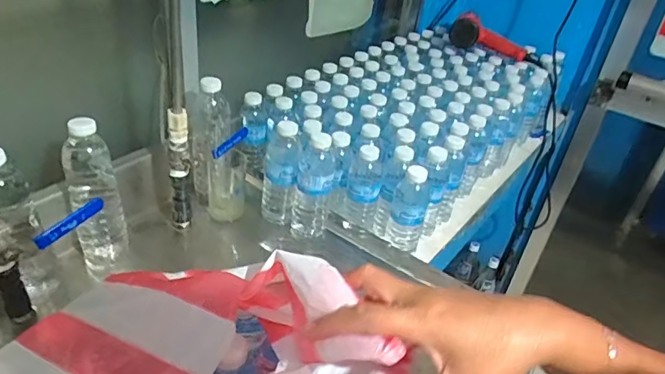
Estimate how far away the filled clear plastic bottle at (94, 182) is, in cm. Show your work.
Endpoints: (75, 117), (108, 272)
Real size ~ 21.5 cm
Size in pixels = sqrt((108 - 75)**2 + (272 - 117)**2) = 158 px
Focal length ~ 490 px
Depth = focal length * real size / size in pixels = 490 * 21.5 / 158 = 66.7 cm
